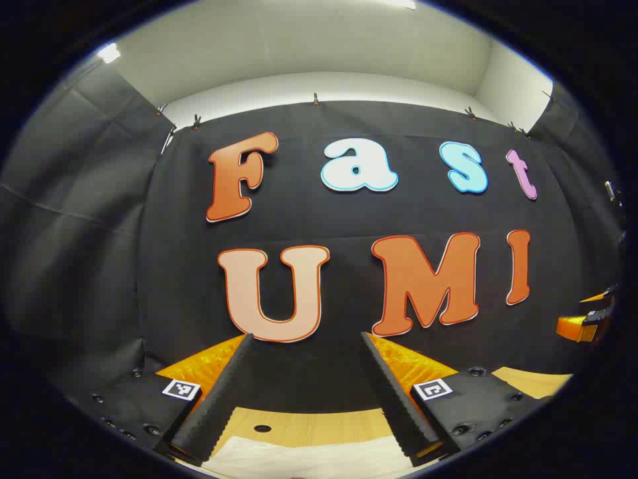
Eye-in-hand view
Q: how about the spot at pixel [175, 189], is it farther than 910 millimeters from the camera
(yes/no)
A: No
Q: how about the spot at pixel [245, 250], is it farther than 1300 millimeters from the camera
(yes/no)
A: No
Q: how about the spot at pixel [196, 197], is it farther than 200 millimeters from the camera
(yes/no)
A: Yes
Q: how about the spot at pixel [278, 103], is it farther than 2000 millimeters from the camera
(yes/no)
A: No
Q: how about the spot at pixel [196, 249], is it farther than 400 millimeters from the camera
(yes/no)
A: Yes
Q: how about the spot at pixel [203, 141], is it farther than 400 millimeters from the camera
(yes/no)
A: Yes
